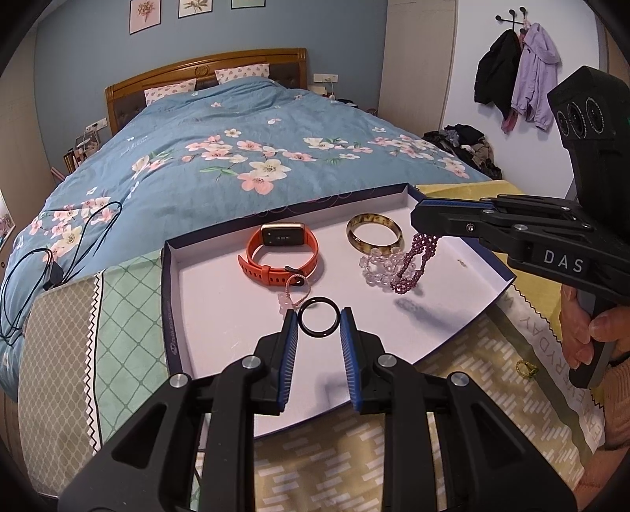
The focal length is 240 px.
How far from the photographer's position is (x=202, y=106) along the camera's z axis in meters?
1.200

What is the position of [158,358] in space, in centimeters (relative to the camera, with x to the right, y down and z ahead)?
(-12.6, 8.2, 14.8)

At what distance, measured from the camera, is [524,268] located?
8.0cm

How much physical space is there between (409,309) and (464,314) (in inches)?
2.27

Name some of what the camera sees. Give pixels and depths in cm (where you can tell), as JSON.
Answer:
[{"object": "blue floral quilt", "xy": [236, 149], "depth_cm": 59.5}, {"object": "purple bead bracelet", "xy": [415, 262]}, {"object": "small gold ring", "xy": [526, 369]}, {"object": "black ring", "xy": [318, 317]}, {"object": "clear bead bracelet", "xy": [376, 268]}, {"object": "small pink charm bracelet", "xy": [293, 293]}]

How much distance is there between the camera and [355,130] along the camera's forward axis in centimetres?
89.2

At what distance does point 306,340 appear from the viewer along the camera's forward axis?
0.566 feet

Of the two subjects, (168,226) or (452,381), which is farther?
(168,226)

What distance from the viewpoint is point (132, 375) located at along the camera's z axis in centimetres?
13.1

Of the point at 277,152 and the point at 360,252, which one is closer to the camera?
the point at 360,252

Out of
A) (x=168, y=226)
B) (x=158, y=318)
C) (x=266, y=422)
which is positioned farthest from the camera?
(x=168, y=226)

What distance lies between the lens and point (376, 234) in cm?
26.4

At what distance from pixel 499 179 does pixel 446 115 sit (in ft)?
2.361

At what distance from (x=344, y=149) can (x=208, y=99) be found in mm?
1247

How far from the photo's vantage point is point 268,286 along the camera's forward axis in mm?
207

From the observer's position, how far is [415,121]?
187.2cm

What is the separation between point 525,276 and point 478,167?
139.6 cm

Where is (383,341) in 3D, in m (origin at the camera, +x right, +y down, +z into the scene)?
(0.050, 0.067, 0.173)
